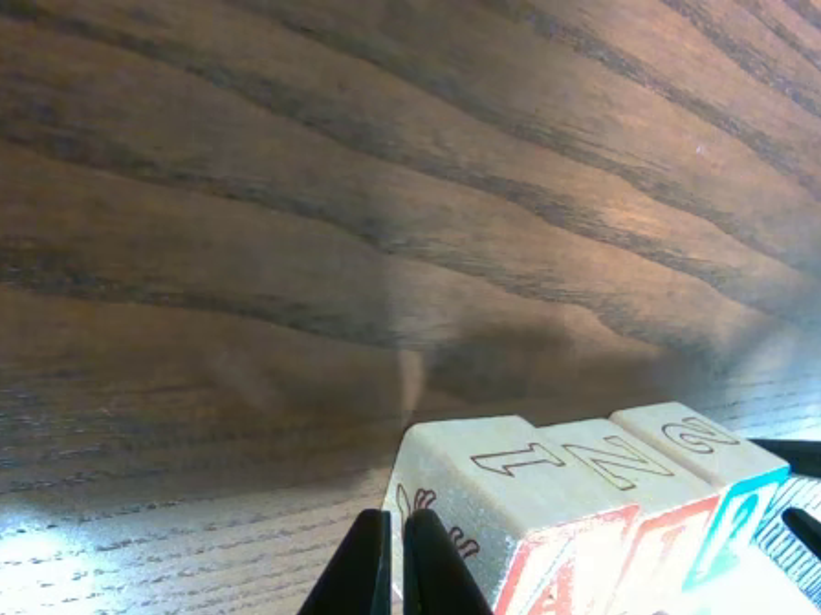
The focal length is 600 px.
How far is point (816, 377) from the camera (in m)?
0.209
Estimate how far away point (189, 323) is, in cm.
7.6
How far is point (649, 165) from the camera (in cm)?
11.3
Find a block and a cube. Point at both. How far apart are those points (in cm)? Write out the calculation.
Block: at (700, 445), depth: about 13.2 cm
Cube: at (532, 515), depth: about 8.8 cm
Gap in the image plane: about 4.8 cm
Depth gap = 13.2 - 8.8 = 4.4 cm
Straight-line distance = sqrt(gap in the image plane^2 + depth gap^2) = sqrt(4.8^2 + 4.4^2) = 6.5 cm
